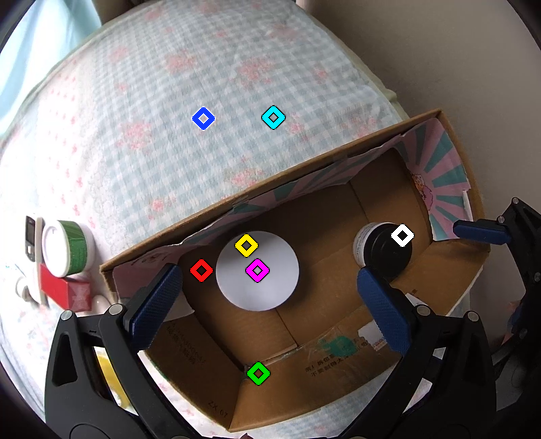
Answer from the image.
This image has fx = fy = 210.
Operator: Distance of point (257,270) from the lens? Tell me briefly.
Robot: Maybe 161mm.
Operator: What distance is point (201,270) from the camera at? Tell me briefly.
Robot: Approximately 194mm.
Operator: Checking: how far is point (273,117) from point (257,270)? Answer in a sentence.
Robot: I get 164mm.
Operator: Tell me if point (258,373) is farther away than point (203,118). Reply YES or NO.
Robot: NO
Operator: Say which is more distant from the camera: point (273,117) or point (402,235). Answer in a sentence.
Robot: The more distant is point (273,117).
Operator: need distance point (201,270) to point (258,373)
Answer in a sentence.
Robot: That's roughly 129mm.
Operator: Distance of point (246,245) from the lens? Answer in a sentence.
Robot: Point (246,245) sits about 163mm away.
